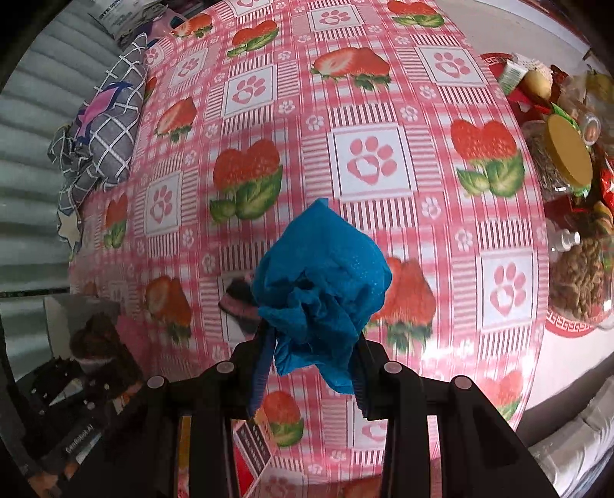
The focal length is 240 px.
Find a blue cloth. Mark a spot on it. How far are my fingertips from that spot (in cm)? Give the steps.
Where the fingertips would meet: at (311, 326), depth ≈ 12.9 cm
Blue cloth: at (325, 277), depth ≈ 10.2 cm
Ahead = object depth - fingertip depth = 10.2 - 12.9 = -2.7 cm
Right of the fingertips ≈ 0.6 cm
Down from the fingertips ≈ -3.0 cm
Distance = √(ahead² + right² + down²) = √((-2.7)² + 0.6² + (-3.0)²) = 4.1 cm
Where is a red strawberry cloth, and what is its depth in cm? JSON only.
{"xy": [408, 137], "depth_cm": 18.2}
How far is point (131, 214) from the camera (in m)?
0.259
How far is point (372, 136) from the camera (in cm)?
19.0
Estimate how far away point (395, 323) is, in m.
0.185
